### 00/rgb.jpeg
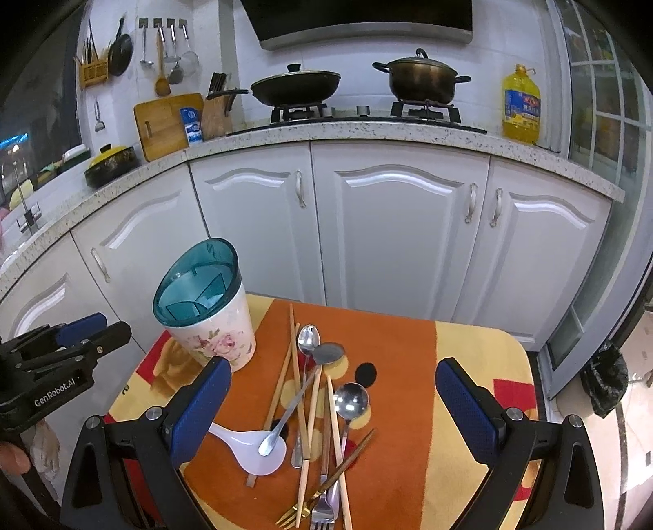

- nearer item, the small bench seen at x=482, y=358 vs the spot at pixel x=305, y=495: The spot at pixel x=305, y=495
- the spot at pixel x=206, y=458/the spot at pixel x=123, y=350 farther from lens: The spot at pixel x=123, y=350
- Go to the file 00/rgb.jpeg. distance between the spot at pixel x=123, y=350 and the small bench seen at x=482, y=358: 86.5 centimetres
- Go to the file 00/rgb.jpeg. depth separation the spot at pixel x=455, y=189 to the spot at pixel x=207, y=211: 28.1 centimetres
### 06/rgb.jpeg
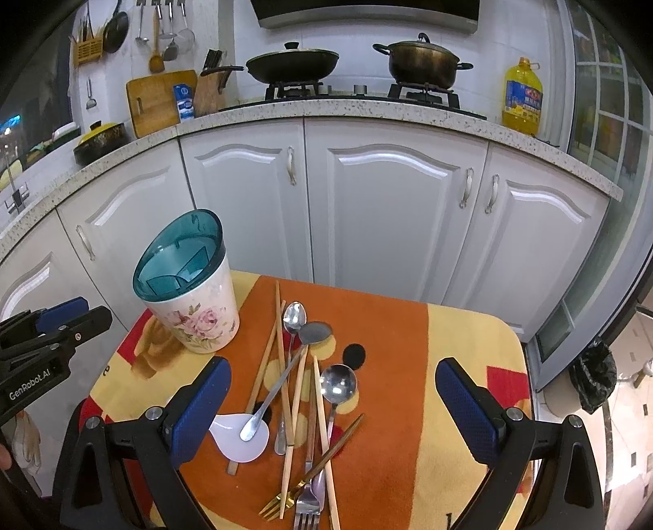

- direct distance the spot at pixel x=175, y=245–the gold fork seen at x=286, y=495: 31.4 centimetres
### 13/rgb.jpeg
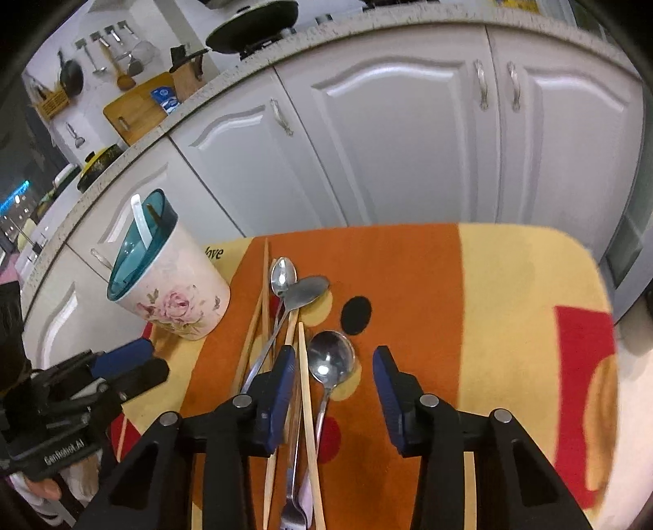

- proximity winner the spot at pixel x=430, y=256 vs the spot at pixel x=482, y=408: The spot at pixel x=482, y=408
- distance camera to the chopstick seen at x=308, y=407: 16.9 centimetres
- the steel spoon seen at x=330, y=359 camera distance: 17.6 centimetres
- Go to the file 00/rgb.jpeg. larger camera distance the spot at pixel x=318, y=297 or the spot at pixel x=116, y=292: The spot at pixel x=318, y=297
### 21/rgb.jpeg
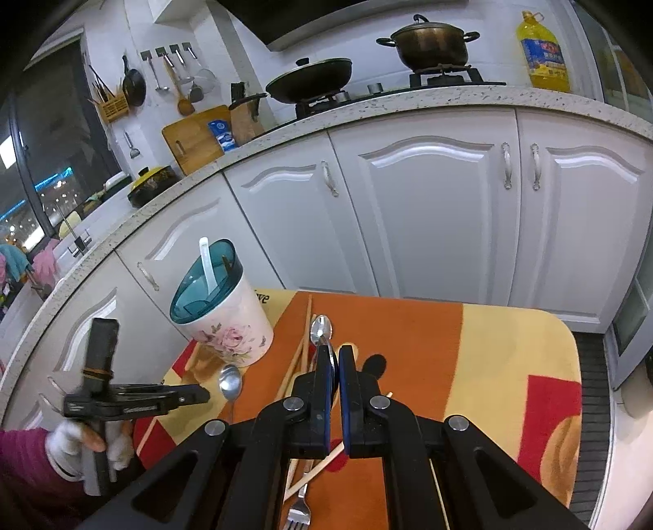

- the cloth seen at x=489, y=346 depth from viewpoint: 23.0 centimetres
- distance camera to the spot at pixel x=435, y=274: 69.6 centimetres
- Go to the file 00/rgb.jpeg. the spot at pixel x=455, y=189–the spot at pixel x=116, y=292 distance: 93.1 centimetres
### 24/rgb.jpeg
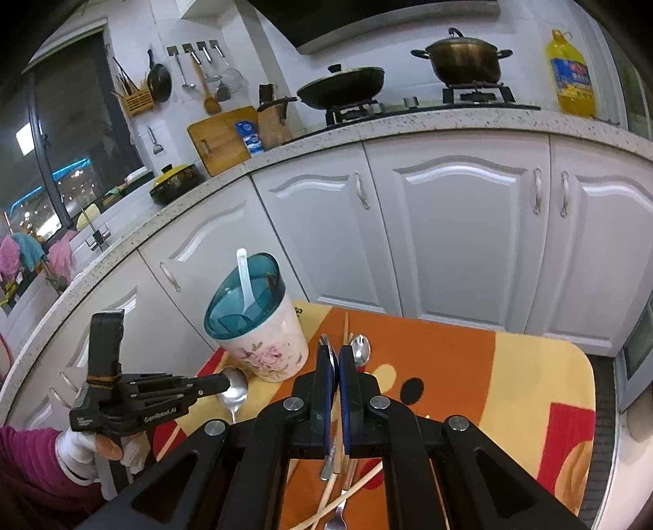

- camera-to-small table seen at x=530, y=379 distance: 20.7 centimetres
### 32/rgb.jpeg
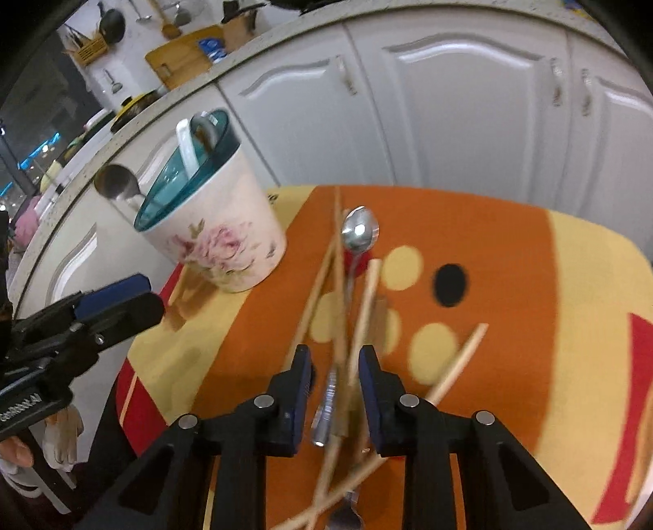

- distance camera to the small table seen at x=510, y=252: 15.8 centimetres
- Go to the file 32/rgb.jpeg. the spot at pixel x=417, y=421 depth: 6.8 centimetres
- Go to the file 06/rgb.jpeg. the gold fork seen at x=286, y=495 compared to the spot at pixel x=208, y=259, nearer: The gold fork seen at x=286, y=495
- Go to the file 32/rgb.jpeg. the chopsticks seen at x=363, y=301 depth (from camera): 18.0 centimetres
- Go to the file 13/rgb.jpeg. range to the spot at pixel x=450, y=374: 15.4 centimetres
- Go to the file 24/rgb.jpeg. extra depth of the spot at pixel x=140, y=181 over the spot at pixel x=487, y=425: 69.6 centimetres
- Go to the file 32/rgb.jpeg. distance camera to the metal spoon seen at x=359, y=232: 20.7 centimetres
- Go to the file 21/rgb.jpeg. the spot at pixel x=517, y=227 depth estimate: 46.4 centimetres
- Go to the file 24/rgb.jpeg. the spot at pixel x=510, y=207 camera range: 43.6 centimetres
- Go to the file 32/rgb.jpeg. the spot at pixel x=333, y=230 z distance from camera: 23.8 centimetres
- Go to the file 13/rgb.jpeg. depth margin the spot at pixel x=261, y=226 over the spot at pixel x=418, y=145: 42.8 centimetres
